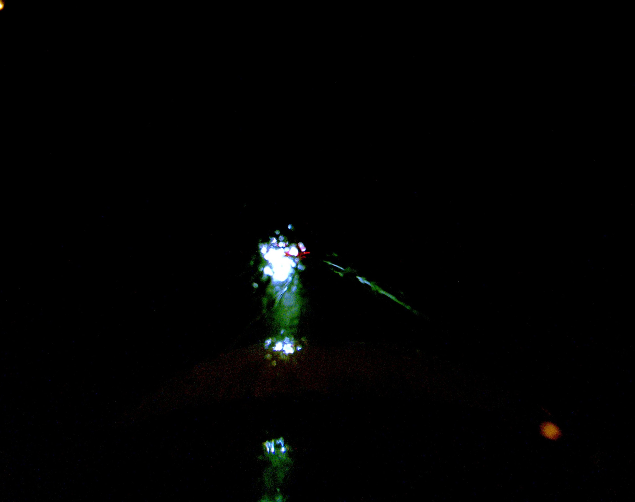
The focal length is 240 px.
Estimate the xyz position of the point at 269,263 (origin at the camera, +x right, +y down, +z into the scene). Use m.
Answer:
(-7.18, 1.84, 32.72)

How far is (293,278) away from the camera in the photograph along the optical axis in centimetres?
1398

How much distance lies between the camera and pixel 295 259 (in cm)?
4971

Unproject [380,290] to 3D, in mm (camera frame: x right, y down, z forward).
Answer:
(2201, 1508, 8989)

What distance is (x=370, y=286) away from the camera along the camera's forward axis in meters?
10.3

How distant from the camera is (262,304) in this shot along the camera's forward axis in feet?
22.6

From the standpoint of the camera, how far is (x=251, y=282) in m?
12.1

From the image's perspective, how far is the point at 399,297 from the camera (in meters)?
7.34

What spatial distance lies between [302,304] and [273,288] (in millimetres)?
3378

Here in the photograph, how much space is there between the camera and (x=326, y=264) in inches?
1100

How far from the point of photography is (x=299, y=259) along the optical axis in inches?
1955

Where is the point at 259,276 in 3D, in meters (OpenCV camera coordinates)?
(-4.01, 1.69, 15.17)

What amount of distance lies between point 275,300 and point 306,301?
1.05m

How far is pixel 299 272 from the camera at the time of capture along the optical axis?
1783cm
